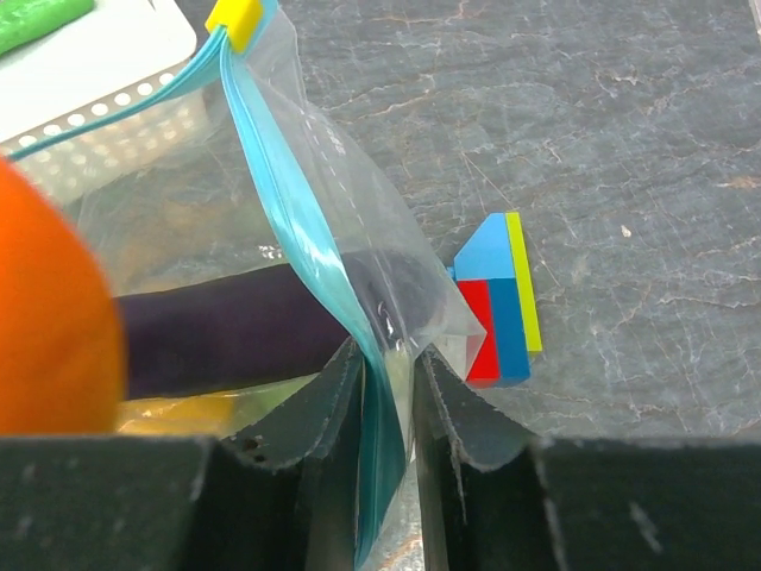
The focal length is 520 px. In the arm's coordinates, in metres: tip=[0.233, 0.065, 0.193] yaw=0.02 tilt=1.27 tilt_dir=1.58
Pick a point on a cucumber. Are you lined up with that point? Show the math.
Cucumber: pixel (8, 24)
Where the gripper would land if lowered vertically: (387, 345)
Error right in the image ≈ -0.290 m
Error up in the image ≈ 0.296 m
Image right, in the arm's axes = (cos(yaw), sin(yaw)) = (cos(0.02), sin(0.02)) = (1.000, 0.020)
Image up, in the arm's axes = (-sin(yaw), cos(yaw)) = (-0.020, 1.000)
Move = error right * image right + error up * image up = -0.290 * (1.000, 0.020) + 0.296 * (-0.020, 1.000) = (-0.296, 0.290) m
New position = tip + move = (0.233, 0.065) + (-0.296, 0.290) = (-0.063, 0.355) m
Distance to move = sqrt((-0.296)^2 + 0.290^2) = 0.414 m
Lined up (within 0.02 m)? 0.414 >= 0.02, so no
